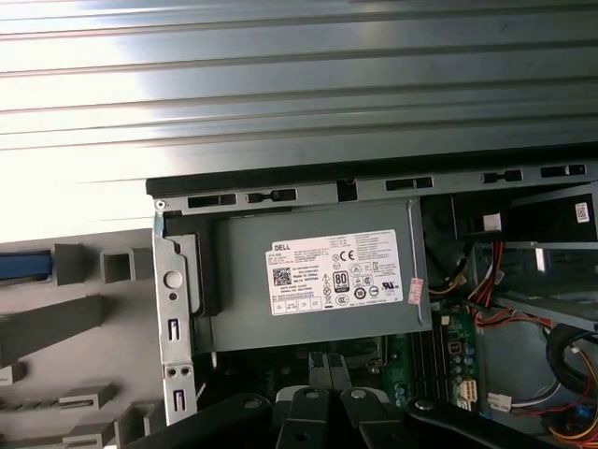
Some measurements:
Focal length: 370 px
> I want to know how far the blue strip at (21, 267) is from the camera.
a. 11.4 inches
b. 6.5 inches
a. 11.4 inches
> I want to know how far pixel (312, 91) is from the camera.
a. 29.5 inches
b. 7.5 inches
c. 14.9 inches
c. 14.9 inches
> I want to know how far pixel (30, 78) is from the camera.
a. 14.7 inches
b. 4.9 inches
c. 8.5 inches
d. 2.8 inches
a. 14.7 inches
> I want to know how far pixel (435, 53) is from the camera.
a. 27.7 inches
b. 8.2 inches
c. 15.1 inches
c. 15.1 inches
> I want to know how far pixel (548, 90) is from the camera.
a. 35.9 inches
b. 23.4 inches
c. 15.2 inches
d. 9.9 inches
c. 15.2 inches
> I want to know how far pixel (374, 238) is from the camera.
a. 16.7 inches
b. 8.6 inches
b. 8.6 inches
